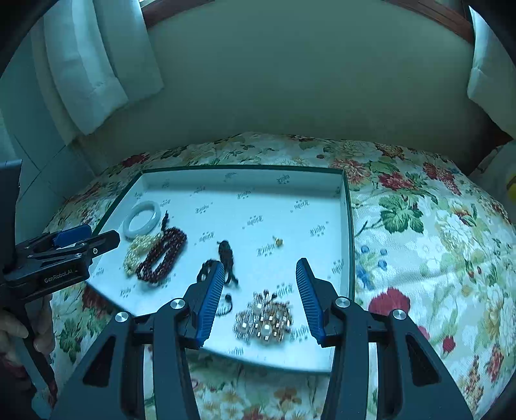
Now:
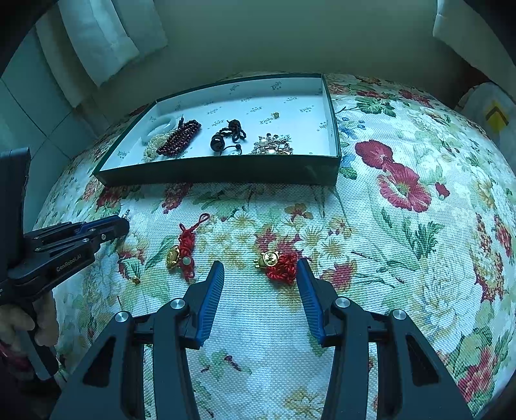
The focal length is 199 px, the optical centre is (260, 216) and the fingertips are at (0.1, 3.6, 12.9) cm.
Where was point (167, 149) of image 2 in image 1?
[147, 272]
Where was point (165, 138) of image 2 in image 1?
[146, 248]
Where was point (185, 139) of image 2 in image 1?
[168, 257]
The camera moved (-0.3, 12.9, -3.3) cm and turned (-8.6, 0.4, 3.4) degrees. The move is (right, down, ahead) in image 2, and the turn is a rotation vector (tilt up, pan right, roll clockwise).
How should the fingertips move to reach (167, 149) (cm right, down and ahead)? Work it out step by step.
Same point in image 1: (147, 272)
Lens distortion: too large to triangulate
Depth ≈ 23.4 cm
Right of the camera ≈ -12.4 cm
Down from the camera ≈ -8.9 cm
From the fingertips = (right, down, depth) - fingertips = (-12.4, -8.9, 23.4) - (0.1, 3.6, 12.9) = (-12.5, -12.5, 10.5) cm
Is that point where the fingertips would close? no
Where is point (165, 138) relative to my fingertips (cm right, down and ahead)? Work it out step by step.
Same point in image 1: (146, 248)
Lens distortion: too large to triangulate
Depth ≈ 25.6 cm
Right of the camera ≈ -14.3 cm
Down from the camera ≈ -11.6 cm
From the fingertips = (right, down, depth) - fingertips = (-14.3, -11.6, 25.6) - (0.1, 3.6, 12.9) = (-14.4, -15.2, 12.7) cm
Is that point where the fingertips would close? no
